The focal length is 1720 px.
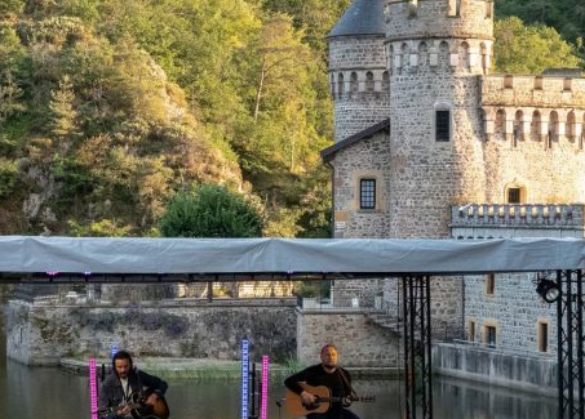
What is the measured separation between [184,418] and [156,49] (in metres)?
37.3

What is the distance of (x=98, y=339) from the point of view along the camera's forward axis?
4158 centimetres

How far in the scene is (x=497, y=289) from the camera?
1531 inches

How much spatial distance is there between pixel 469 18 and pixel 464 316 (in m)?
7.09

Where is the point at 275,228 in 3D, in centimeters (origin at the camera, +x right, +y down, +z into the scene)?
(-51, 59, 5203)

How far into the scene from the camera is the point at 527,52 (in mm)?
72430

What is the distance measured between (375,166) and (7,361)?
10.1m

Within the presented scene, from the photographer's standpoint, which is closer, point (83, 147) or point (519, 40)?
point (83, 147)

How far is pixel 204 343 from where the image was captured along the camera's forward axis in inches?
1643

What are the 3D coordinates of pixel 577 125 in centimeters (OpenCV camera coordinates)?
(699, -206, 4225)

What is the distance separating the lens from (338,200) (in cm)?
4248

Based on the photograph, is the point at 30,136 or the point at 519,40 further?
the point at 519,40

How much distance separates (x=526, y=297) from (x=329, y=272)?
23039 mm

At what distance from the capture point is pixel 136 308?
4183 cm

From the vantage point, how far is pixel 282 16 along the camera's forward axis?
75993 mm

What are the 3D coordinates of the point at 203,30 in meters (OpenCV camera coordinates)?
(-3.67, -7.39, 70.78)

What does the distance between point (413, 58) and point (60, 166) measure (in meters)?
21.6

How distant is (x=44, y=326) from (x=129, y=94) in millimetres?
20952

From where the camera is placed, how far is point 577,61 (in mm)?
74467

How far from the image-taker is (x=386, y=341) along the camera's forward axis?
40.6 metres

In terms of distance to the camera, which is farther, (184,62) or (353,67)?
(184,62)

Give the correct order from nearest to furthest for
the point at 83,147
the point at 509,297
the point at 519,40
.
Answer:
the point at 509,297
the point at 83,147
the point at 519,40

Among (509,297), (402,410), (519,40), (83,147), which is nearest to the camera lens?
(402,410)
